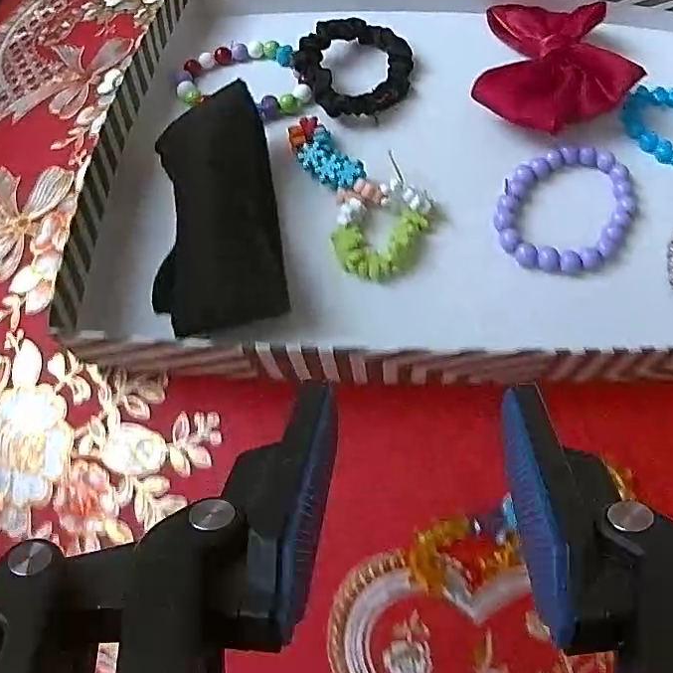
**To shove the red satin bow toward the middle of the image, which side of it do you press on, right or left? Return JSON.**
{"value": "right"}

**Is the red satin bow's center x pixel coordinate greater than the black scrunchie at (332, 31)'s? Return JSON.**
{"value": "yes"}

